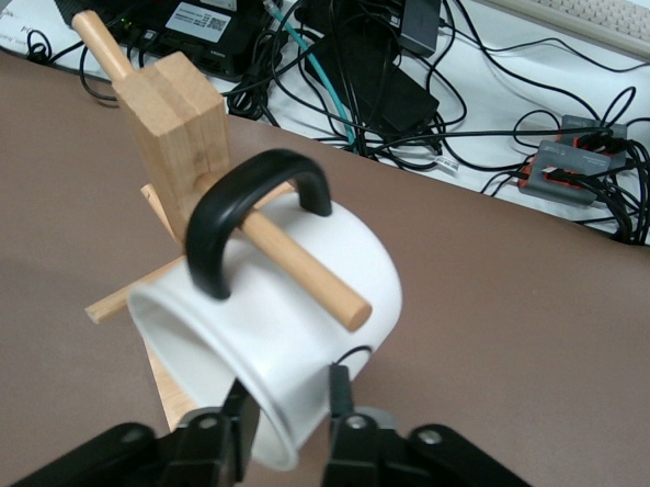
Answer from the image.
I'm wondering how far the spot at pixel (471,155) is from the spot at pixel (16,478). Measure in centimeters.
60.8 cm
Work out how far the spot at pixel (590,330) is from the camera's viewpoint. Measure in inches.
19.3 in
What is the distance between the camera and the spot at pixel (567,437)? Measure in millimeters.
437 mm
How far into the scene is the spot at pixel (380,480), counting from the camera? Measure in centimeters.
10.3 cm
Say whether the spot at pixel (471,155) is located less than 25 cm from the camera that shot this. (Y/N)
N
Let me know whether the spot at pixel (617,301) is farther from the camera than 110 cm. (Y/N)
N
